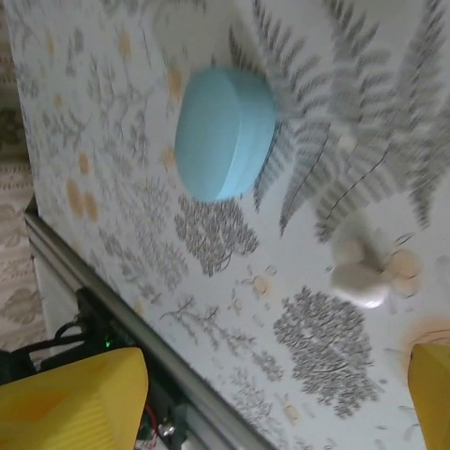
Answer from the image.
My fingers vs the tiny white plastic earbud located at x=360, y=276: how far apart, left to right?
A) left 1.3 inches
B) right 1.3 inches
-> B
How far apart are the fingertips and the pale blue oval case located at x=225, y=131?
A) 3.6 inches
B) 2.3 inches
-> A
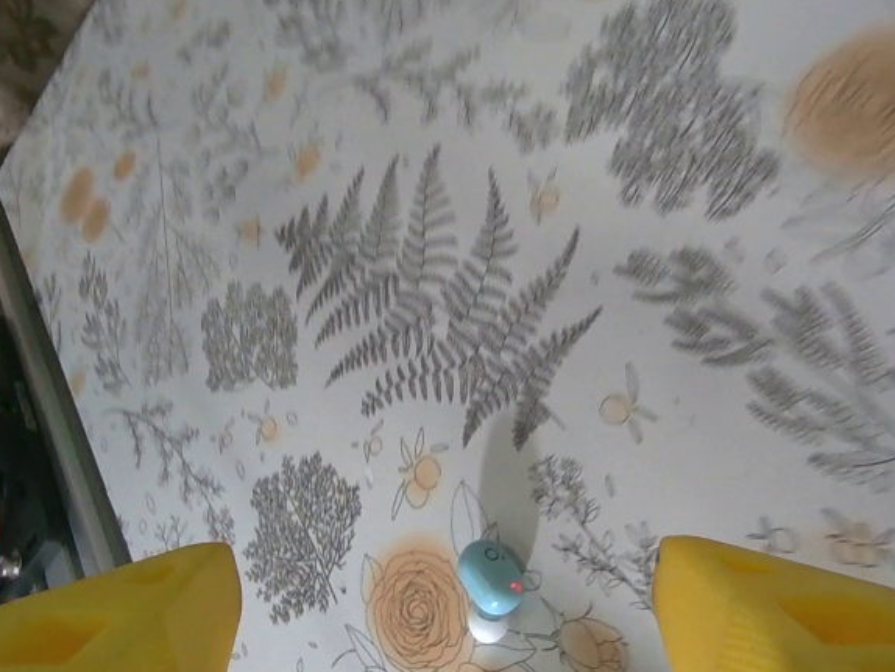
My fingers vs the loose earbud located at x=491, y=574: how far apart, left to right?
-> right 0.6 inches
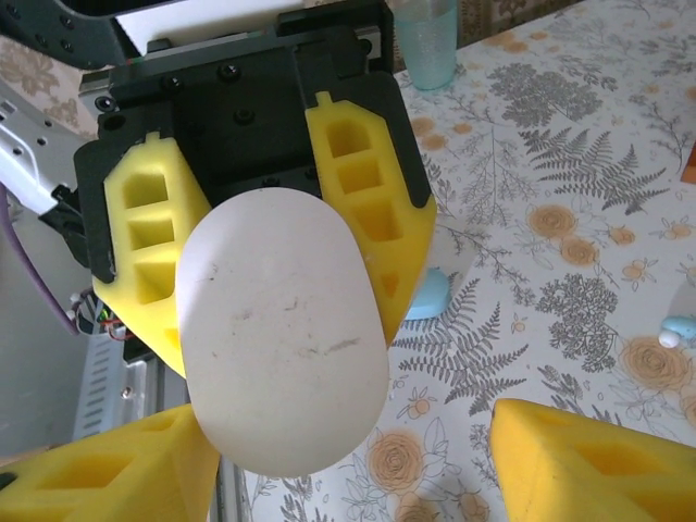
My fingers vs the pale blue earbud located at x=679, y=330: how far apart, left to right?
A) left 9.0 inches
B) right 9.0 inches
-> B
